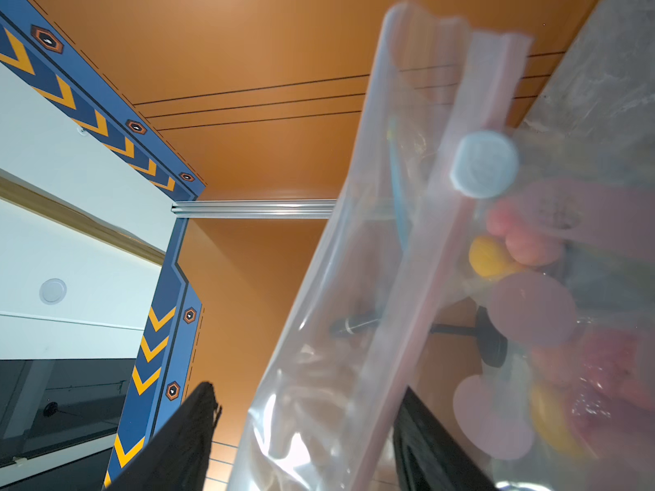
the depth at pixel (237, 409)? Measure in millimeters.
719 millimeters

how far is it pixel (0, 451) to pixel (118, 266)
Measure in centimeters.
121.0 centimeters

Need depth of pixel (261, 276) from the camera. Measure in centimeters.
82.9 centimeters

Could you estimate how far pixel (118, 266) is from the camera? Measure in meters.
1.798 meters

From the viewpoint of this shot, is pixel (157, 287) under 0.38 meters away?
no

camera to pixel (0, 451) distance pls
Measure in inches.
59.9 inches

